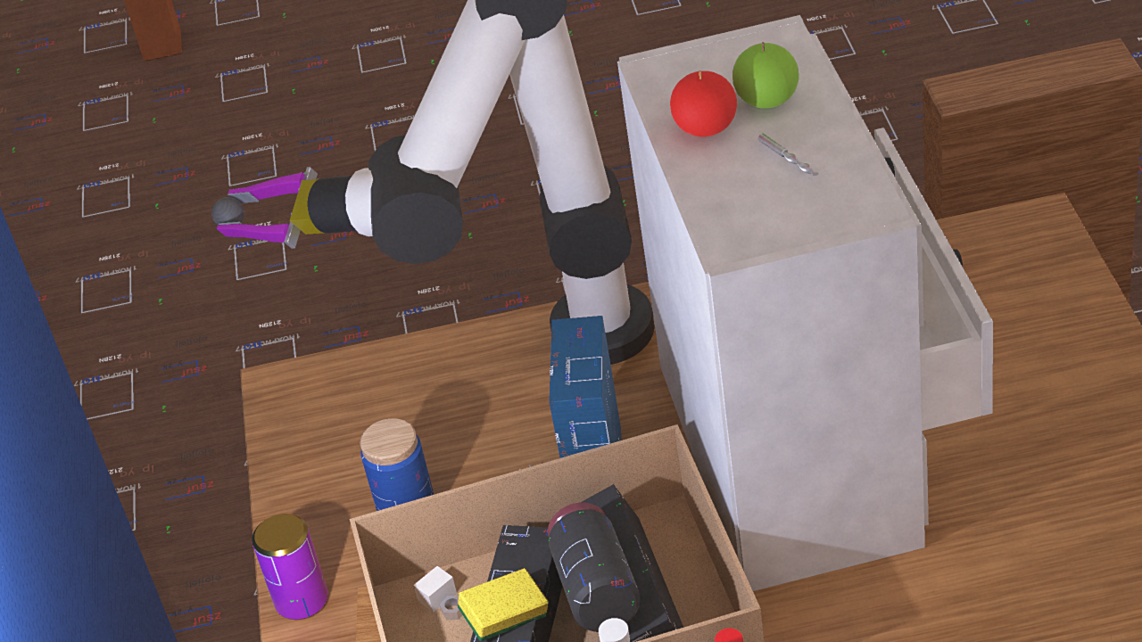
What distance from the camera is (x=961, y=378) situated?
2278 mm

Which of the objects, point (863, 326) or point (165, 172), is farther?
point (165, 172)

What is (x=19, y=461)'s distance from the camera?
2394 millimetres

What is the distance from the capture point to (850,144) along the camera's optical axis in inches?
86.77

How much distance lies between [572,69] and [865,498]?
2.000ft

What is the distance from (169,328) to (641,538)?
2.149 metres

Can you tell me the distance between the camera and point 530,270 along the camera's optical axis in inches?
169.91

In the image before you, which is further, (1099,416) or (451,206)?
(1099,416)

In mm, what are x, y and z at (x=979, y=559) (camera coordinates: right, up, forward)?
(471, -276, 2393)

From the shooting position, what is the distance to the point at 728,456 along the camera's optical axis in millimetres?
2259

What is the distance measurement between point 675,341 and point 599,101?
231.9cm

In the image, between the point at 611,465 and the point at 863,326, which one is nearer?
the point at 863,326

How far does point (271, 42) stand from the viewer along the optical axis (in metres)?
5.082

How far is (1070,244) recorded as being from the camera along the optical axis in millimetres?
2771

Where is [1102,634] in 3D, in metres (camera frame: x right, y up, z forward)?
(0.587, -0.347, 2.291)

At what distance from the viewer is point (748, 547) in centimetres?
235.1

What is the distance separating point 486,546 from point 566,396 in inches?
8.84

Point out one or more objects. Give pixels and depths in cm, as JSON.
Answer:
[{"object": "block", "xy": [434, 588], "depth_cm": 242.5}]
